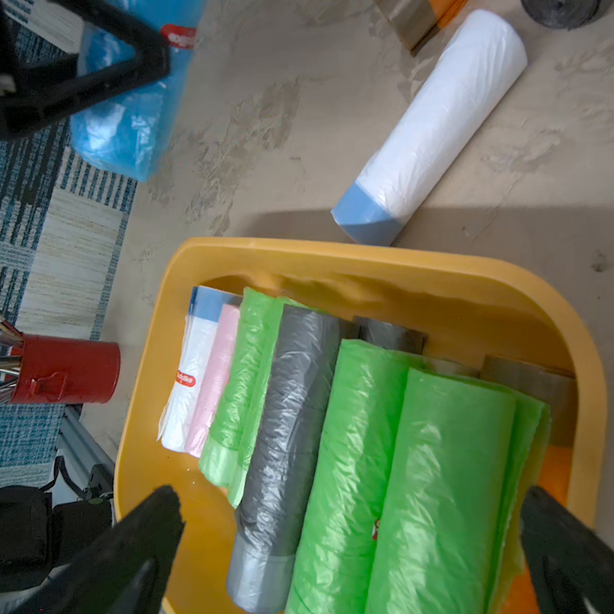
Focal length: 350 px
Q: How much should the hand move in the plane at right angles to the fingers to point right at the white roll at (485, 59)? Answer in a sentence.
A: You'd go 7.9 cm right and 11.9 cm up.
Q: Please report the left/right offset of the grey roll at (311, 331) from the gripper. Tell me briefly.
A: Should be 2.1 cm left.
Q: I need the approach-axis distance from the fingertips to the white roll at (485, 59). Tell me briefly.
A: 18.6 cm along the approach axis.
Q: What is the remaining forward travel for the fingers to reach the grey roll at (311, 331)? Tell me briefly.
A: 10.2 cm.
